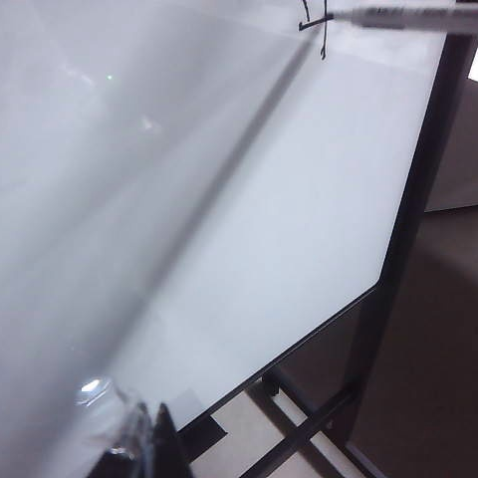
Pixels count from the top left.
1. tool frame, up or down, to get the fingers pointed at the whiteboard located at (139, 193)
Move the gripper down.
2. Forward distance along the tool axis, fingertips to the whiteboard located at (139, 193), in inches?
Close to 8.3 in.
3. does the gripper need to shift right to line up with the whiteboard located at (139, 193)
No
